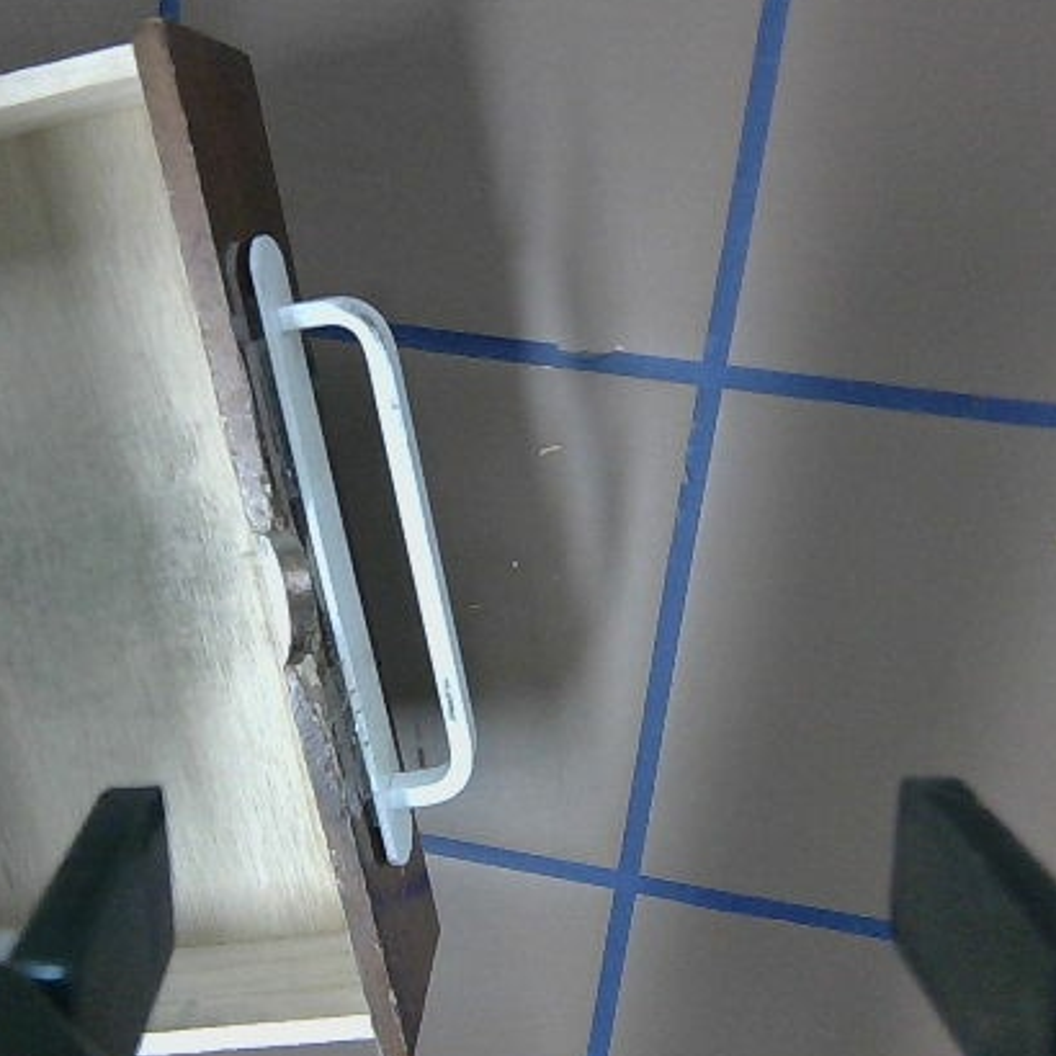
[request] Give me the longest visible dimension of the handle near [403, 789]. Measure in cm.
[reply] 15.7
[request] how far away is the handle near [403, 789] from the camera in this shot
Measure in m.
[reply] 0.373
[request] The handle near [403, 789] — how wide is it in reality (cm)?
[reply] 3.6
